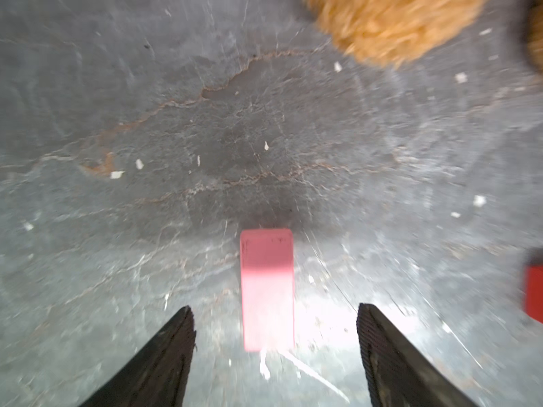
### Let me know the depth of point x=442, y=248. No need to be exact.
14 cm, roughly.

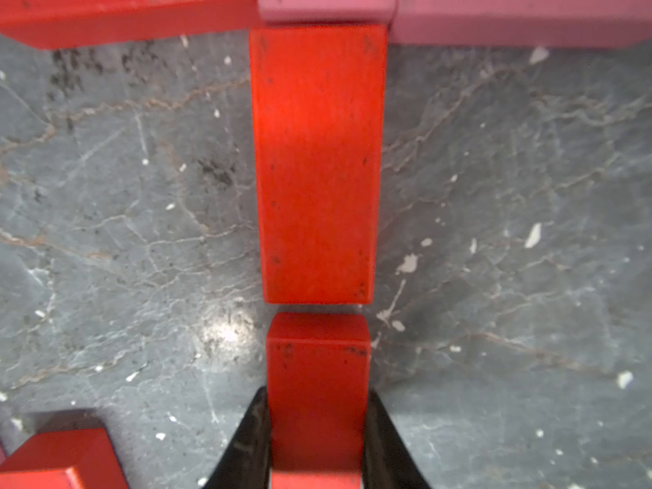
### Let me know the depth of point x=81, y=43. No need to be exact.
7 cm, roughly.

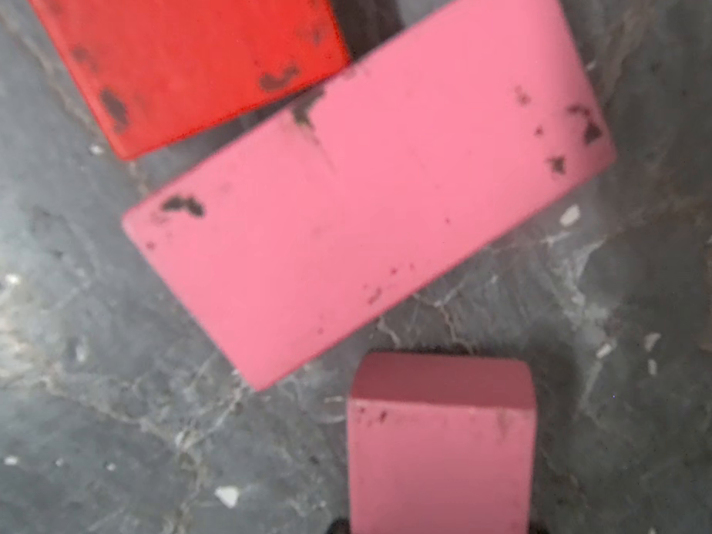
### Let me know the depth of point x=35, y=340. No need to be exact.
9 cm, roughly.

